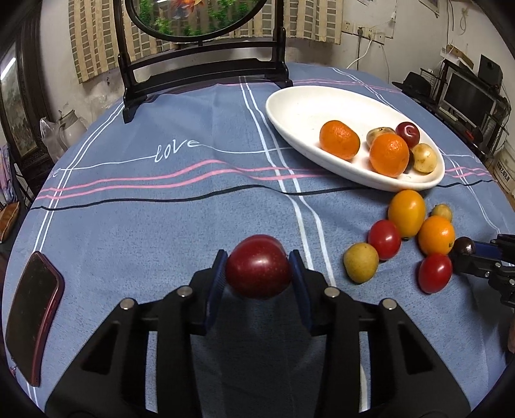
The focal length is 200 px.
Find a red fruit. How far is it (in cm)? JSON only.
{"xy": [258, 272], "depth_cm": 9.7}
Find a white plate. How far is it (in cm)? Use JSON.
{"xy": [299, 111], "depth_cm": 26.6}
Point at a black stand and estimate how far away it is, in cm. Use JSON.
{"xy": [274, 70], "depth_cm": 37.2}
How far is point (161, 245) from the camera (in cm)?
13.9
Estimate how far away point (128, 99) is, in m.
0.302
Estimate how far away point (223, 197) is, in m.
0.166
